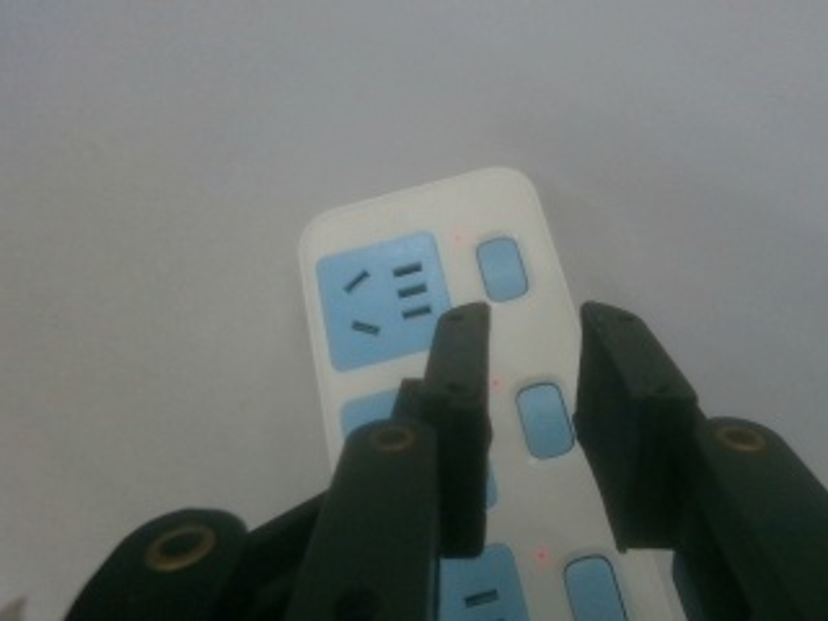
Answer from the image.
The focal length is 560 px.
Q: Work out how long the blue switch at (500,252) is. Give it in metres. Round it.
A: 0.02
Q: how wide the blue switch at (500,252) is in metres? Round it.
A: 0.01
